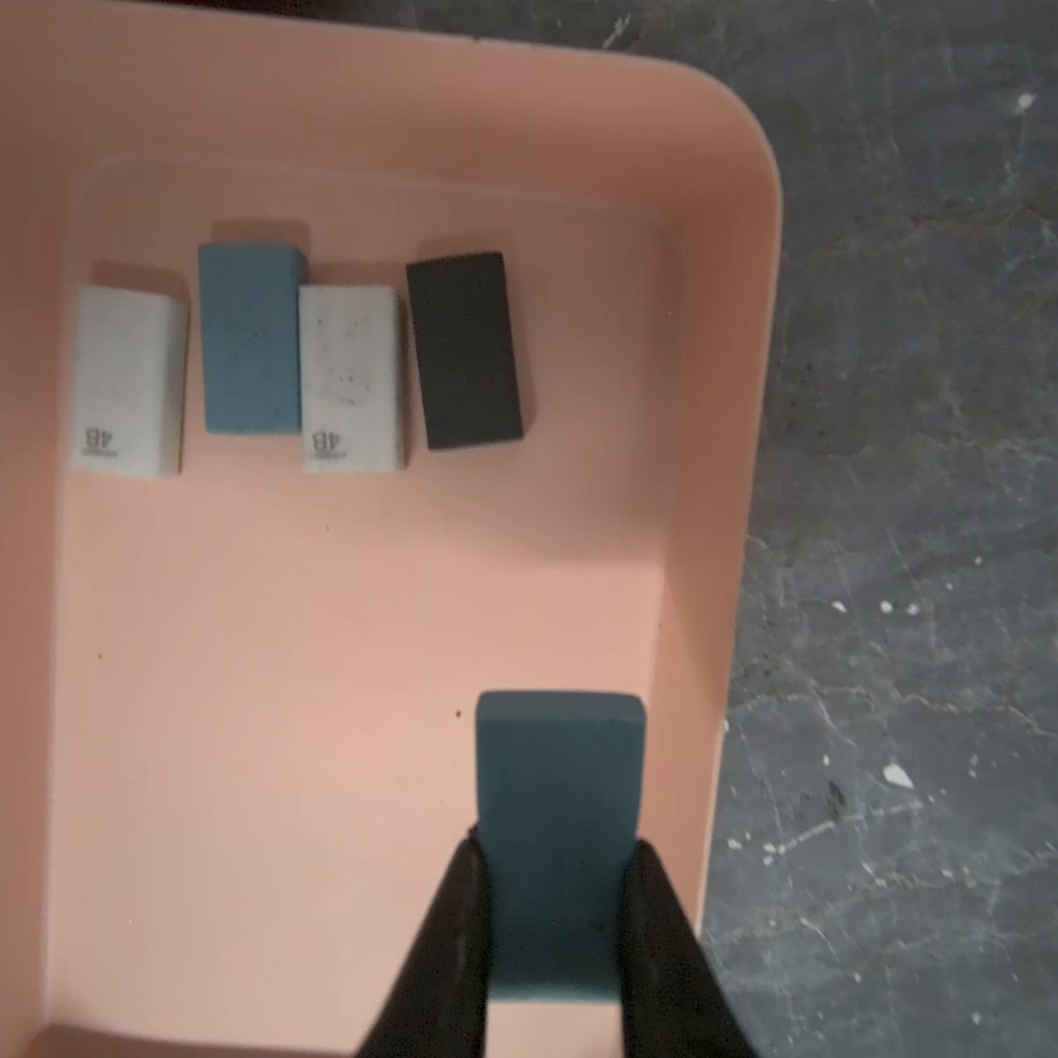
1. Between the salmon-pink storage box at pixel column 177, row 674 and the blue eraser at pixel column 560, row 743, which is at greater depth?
salmon-pink storage box
